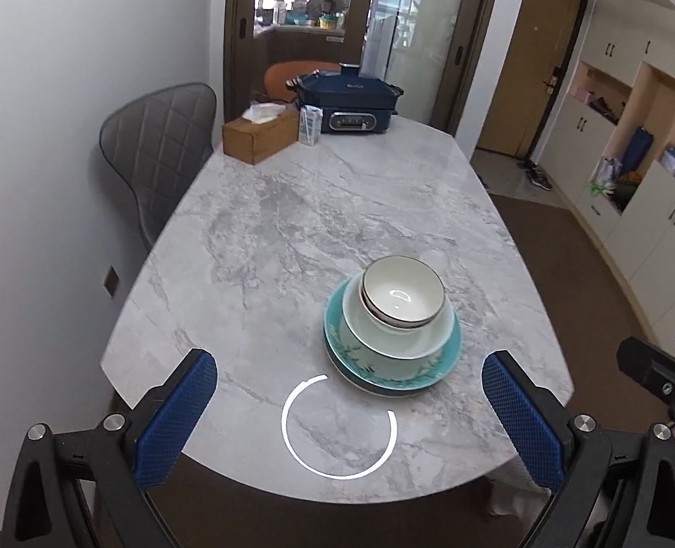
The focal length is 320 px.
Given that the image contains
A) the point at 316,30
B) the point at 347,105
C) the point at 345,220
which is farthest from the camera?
the point at 316,30

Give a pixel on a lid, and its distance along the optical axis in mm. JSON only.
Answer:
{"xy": [343, 84], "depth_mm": 878}

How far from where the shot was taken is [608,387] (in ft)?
4.08

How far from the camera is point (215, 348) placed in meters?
0.45

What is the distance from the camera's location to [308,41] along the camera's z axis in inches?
66.09

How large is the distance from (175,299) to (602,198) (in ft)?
10.20

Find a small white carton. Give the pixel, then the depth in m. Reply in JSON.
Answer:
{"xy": [309, 125], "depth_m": 0.863}

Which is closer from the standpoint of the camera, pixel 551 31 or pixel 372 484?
pixel 372 484

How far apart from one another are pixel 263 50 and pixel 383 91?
4.340 ft

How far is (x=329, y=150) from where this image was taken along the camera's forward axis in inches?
35.34

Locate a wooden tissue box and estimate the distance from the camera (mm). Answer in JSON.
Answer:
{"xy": [261, 133], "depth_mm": 759}

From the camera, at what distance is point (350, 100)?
0.89m

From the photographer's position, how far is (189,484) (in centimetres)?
88.1

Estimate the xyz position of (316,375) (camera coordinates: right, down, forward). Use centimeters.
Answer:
(-3.1, 14.4, 44.4)

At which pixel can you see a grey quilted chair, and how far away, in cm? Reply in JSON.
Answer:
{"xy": [163, 146], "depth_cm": 91.6}

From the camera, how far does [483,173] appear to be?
262.1 cm

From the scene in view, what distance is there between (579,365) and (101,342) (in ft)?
7.30

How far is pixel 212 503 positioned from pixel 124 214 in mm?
1118

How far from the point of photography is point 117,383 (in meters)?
0.38

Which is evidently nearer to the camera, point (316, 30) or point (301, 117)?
point (301, 117)

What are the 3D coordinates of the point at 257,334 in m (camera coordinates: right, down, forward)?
(-0.122, 0.092, 0.477)

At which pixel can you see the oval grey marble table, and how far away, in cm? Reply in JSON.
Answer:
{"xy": [275, 219], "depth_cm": 65.9}
